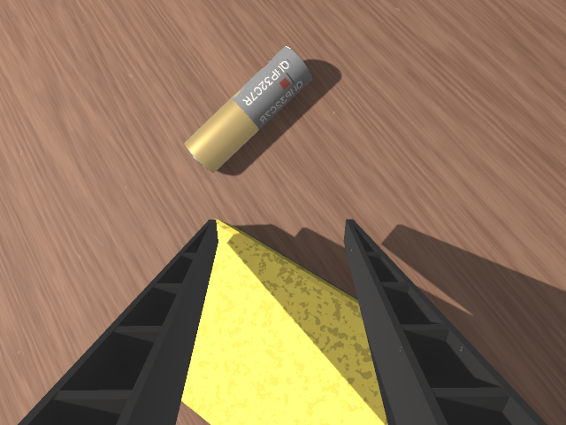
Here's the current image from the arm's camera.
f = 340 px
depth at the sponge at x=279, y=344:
14.0 centimeters
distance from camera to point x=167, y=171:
19.3 centimeters
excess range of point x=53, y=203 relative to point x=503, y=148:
5.0 centimeters
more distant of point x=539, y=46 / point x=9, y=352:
point x=9, y=352
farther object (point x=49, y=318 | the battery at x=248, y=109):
point x=49, y=318
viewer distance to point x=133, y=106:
20.5 centimeters
